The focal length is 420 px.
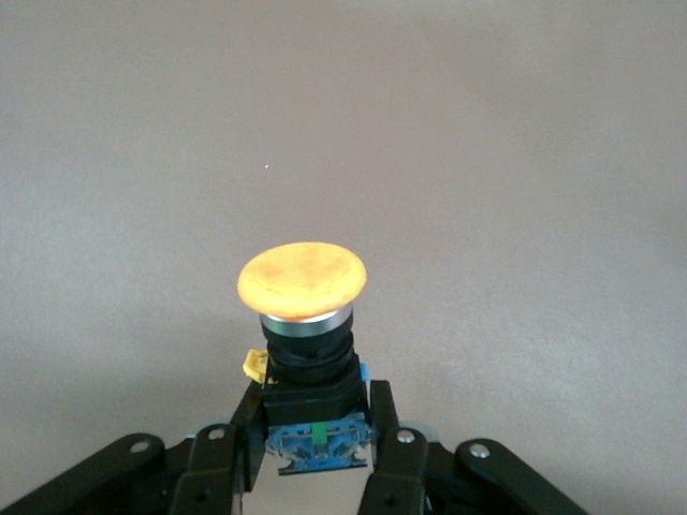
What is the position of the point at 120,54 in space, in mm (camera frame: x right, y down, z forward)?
(-188, -173, 342)

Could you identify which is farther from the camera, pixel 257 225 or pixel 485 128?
pixel 485 128

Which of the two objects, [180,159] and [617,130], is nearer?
[180,159]

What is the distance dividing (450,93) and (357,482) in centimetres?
30.7

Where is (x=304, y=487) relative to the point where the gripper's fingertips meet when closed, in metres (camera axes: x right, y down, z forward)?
(-0.018, 0.087, 0.109)

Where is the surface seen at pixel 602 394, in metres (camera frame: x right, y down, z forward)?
(0.184, 0.095, 0.296)

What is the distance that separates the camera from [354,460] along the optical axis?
14.1cm

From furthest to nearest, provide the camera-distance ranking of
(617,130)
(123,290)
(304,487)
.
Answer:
(617,130)
(123,290)
(304,487)

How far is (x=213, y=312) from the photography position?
0.297m

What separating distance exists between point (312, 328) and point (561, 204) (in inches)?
11.19

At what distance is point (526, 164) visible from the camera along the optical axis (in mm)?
336

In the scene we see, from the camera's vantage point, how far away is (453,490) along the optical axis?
0.342 feet

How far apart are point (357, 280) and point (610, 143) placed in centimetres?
32.7

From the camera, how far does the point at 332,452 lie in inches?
5.47

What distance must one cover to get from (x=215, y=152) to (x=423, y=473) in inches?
11.46

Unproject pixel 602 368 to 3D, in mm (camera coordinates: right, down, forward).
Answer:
(186, 77, 300)

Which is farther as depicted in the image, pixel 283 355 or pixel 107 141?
pixel 107 141

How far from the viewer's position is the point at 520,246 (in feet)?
1.047

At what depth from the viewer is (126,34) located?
0.347m

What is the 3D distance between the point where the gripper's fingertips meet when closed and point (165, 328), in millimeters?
175

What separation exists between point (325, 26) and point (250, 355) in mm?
317

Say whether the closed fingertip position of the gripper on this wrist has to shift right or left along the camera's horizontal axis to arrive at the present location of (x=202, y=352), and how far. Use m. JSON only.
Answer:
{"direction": "left", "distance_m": 0.091}

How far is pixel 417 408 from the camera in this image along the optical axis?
288mm

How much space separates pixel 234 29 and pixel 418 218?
0.226 metres

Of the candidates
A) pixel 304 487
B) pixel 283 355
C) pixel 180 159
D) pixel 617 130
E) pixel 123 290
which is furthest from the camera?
pixel 617 130

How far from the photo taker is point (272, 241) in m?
0.311

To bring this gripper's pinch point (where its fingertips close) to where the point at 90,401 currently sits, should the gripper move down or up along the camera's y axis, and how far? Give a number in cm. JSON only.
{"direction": "down", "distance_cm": 3.2}
